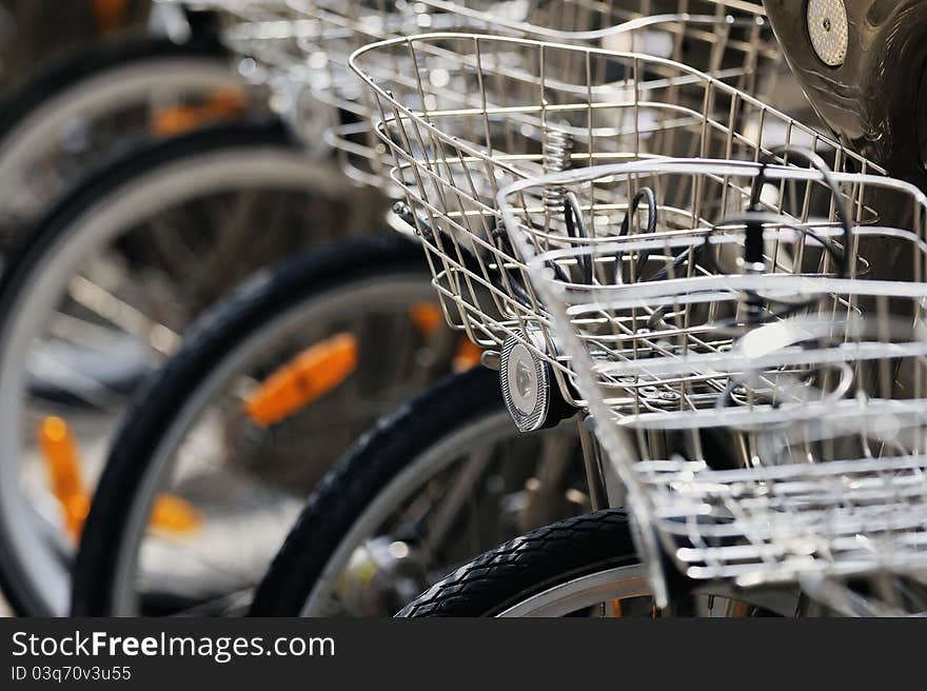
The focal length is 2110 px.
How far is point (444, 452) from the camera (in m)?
1.72
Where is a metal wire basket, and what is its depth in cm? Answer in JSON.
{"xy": [537, 135], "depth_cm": 180.1}
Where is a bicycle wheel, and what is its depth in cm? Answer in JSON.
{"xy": [574, 578], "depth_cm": 143.8}
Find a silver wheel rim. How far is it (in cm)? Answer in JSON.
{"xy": [215, 381], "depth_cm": 197.9}
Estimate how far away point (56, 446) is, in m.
2.35
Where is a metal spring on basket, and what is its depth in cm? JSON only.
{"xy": [555, 164], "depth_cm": 157.4}
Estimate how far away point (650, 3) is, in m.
2.02
